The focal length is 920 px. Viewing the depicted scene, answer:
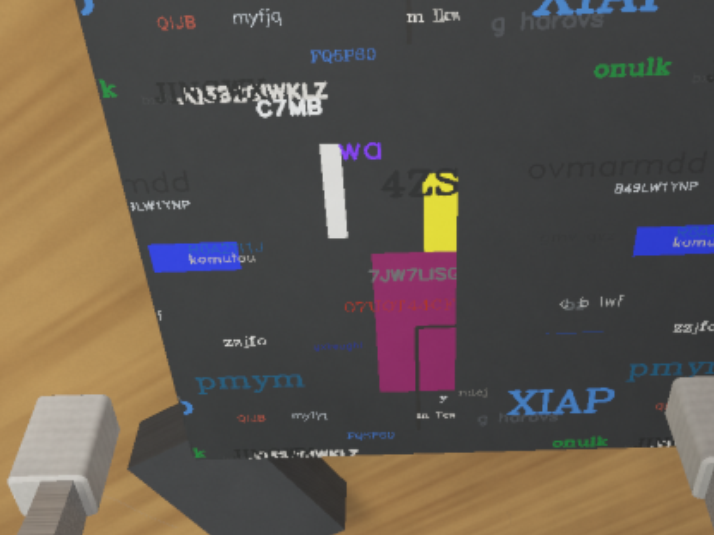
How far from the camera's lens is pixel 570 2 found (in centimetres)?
14.0

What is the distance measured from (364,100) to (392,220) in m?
0.024

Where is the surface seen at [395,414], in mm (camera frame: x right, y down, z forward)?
(8, 31, 196)

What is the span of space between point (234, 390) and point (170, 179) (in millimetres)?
52

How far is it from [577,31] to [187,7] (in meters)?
0.060

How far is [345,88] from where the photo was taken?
0.150 meters

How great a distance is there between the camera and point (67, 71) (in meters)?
0.184

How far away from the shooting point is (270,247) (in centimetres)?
17.0

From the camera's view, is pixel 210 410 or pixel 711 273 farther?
pixel 210 410

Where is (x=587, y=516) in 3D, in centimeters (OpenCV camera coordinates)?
(6.8, 7.4, 26.9)

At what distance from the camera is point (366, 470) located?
0.257m

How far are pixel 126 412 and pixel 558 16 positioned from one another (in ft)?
0.519

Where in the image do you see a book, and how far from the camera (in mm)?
(465, 194), 162 mm

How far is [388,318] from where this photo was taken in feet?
0.589

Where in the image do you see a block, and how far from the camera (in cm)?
[241, 492], 23.9 cm

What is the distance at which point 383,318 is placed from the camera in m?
0.180

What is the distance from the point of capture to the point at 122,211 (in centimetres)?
20.5
